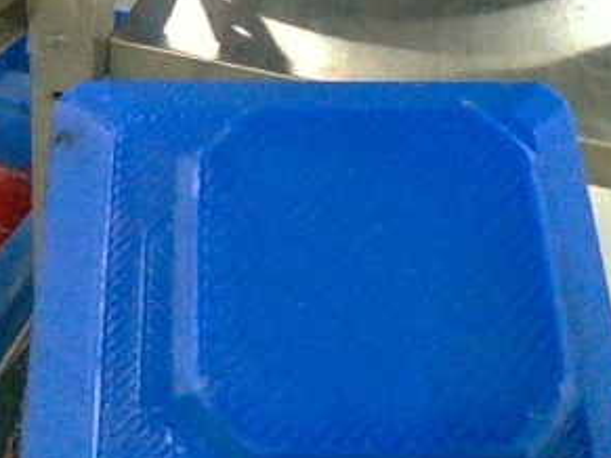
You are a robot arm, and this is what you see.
Q: Which is further into the scene, the spot at pixel (408, 244) or the spot at pixel (368, 32)?
A: the spot at pixel (368, 32)
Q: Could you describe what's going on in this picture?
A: A blue object with a recessed panel and a finely ridged surface fills most of the view. Behind it is a shiny, silvery surface with bright reflections, and some blue and red things peek in at the left edge. The image is rather grainy.
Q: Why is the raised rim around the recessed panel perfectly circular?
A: It isn't; it's roughly square with cut-off corners.
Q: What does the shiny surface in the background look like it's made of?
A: Metal, perhaps stainless steel.
